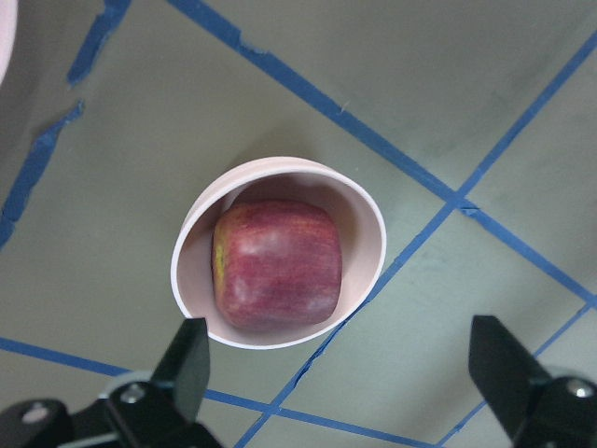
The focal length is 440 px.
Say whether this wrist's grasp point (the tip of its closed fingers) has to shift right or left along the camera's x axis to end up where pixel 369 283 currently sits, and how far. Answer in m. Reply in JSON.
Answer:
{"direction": "right", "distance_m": 0.027}

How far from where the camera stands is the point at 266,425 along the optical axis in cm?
39.4

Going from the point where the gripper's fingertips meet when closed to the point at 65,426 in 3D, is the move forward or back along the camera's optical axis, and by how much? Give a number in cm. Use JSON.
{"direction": "back", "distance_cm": 6.5}

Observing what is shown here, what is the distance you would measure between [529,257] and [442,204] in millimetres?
114

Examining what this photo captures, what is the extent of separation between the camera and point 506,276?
1.232 ft

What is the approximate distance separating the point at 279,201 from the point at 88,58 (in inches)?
4.67

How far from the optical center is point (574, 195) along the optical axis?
347 millimetres

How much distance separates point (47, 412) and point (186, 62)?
0.178 metres

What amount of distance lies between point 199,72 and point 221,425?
0.971 feet

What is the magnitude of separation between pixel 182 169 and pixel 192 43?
6.9 cm

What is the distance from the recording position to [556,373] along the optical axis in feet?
1.565

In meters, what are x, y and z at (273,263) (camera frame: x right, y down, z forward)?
(-0.016, 0.021, 0.220)

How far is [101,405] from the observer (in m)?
0.096

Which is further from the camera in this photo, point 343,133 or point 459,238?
point 459,238

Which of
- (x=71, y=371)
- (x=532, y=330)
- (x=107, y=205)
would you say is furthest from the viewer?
(x=532, y=330)

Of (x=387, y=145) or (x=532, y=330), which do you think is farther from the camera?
(x=532, y=330)

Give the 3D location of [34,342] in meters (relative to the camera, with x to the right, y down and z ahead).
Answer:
(-0.177, 0.078, 0.284)

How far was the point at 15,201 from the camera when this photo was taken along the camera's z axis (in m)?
0.235

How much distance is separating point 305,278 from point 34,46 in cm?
16.9

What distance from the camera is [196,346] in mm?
130

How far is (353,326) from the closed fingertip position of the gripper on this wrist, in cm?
20.5

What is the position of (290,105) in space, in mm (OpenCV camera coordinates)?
(-9, -66, 248)

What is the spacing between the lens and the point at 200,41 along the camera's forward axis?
218 millimetres

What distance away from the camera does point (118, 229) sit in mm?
259

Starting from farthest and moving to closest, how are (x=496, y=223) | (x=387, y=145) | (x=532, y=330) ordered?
1. (x=532, y=330)
2. (x=496, y=223)
3. (x=387, y=145)

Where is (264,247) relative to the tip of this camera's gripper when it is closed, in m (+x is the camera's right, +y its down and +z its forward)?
(-0.032, -0.026, 0.062)
